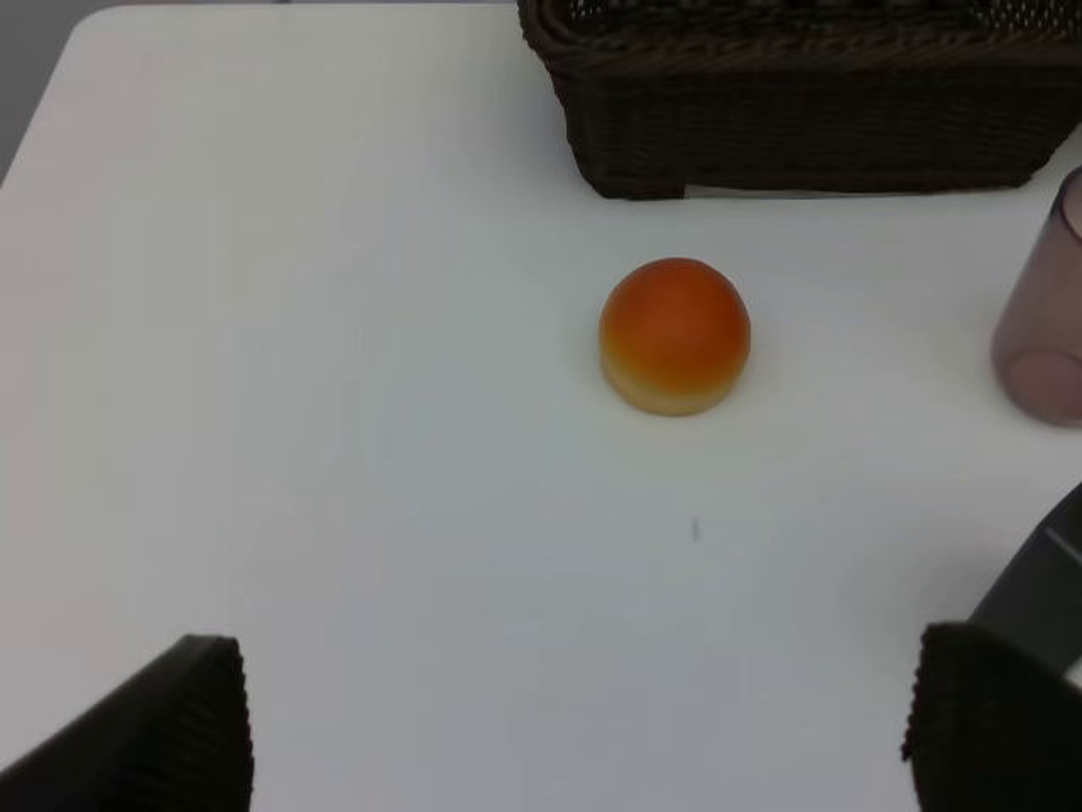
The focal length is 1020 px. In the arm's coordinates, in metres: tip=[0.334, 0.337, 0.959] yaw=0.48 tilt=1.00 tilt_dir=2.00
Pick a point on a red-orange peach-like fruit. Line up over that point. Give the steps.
Red-orange peach-like fruit: pixel (675, 332)
Where the gripper would land: below the image
Error right in the image ≈ 0.067 m
Error up in the image ≈ 0.220 m
Image right, in the arm's axes = (cos(yaw), sin(yaw)) = (cos(0.48), sin(0.48)) = (0.887, 0.462)
Image up, in the arm's axes = (-sin(yaw), cos(yaw)) = (-0.462, 0.887)
Move = error right · image right + error up · image up = 0.067 · (0.887, 0.462) + 0.220 · (-0.462, 0.887) = (-0.042, 0.226) m
Goal = tip + move = (0.334, 0.337) + (-0.042, 0.226) = (0.292, 0.563) m
Length of the move = √((-0.042)² + 0.226²) = 0.230 m
Lined up before the move (within 0.02 m)? 0.230 ≥ 0.02, so no
